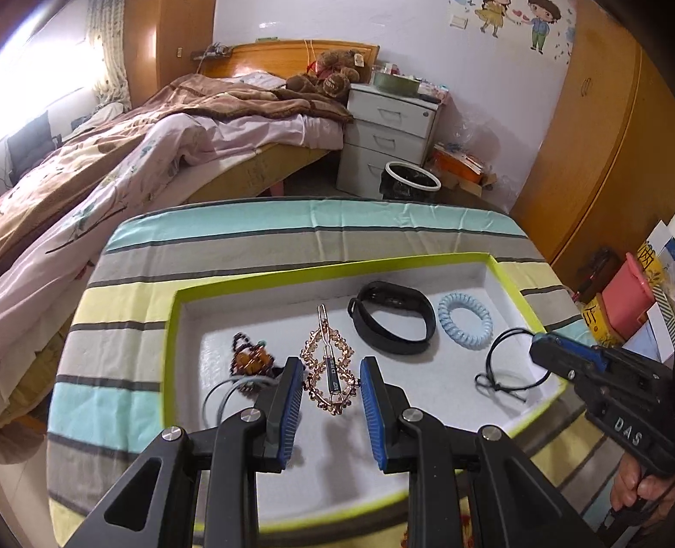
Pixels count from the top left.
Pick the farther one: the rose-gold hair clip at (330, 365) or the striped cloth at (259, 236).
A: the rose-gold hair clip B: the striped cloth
B

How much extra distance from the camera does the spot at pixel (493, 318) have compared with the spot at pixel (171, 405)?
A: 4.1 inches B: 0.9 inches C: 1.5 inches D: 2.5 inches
A

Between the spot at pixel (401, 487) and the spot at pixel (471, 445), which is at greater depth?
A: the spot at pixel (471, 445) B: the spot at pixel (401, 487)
B

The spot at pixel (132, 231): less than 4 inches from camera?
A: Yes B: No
B

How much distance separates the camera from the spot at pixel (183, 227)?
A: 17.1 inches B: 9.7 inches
B

